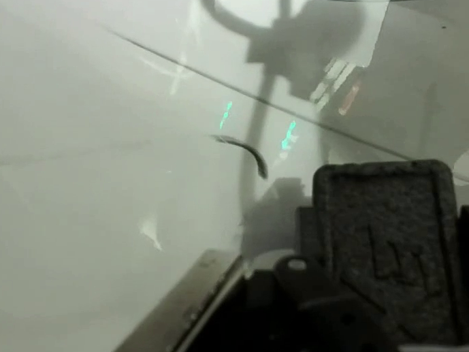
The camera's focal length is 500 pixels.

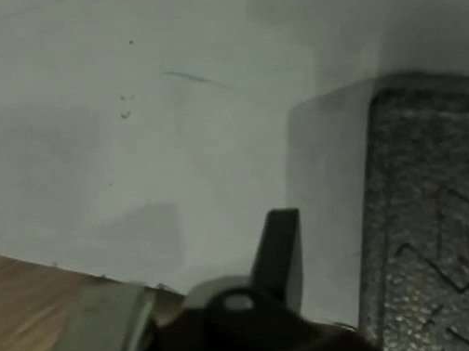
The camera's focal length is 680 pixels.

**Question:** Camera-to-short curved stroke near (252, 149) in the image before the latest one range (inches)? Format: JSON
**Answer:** {"answer_in": 8.8}

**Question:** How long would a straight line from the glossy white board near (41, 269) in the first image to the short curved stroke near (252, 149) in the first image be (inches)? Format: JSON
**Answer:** {"answer_in": 3.7}

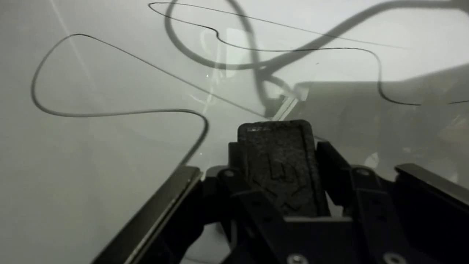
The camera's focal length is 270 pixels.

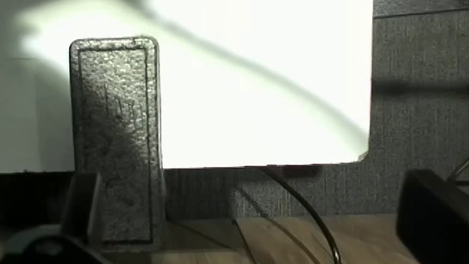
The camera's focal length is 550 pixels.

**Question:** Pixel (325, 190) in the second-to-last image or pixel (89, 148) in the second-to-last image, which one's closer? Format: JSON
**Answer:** {"answer": "pixel (325, 190) in the second-to-last image"}

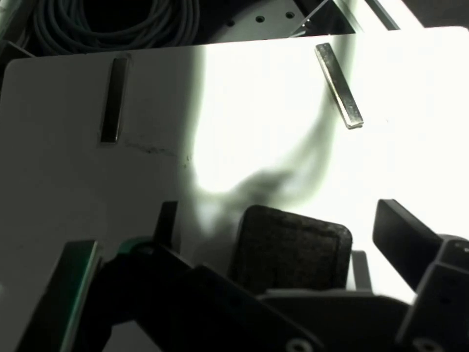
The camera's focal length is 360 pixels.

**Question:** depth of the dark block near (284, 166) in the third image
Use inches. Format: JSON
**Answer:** {"answer_in": 6.1}

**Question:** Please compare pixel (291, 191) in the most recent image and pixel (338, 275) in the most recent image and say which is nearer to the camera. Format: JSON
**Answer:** {"answer": "pixel (338, 275) in the most recent image"}

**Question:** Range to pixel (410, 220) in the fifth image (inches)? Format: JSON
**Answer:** {"answer_in": 5.5}

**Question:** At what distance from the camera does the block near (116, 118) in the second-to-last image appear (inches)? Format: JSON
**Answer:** {"answer_in": 12.6}

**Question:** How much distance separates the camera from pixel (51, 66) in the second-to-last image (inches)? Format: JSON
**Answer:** {"answer_in": 12.9}

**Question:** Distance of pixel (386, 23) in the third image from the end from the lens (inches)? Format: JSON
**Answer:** {"answer_in": 13.1}

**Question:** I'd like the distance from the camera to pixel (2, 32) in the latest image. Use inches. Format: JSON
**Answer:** {"answer_in": 9.9}

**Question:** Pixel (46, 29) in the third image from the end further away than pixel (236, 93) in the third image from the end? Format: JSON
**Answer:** {"answer": true}

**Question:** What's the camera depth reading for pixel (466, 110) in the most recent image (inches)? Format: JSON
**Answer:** {"answer_in": 8.5}

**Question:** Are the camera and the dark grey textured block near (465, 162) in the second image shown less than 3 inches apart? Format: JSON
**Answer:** {"answer": false}

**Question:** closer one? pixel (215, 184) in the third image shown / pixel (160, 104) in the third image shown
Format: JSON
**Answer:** {"answer": "pixel (215, 184) in the third image shown"}

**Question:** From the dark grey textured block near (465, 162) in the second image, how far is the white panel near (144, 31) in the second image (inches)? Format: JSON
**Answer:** {"answer_in": 4.2}

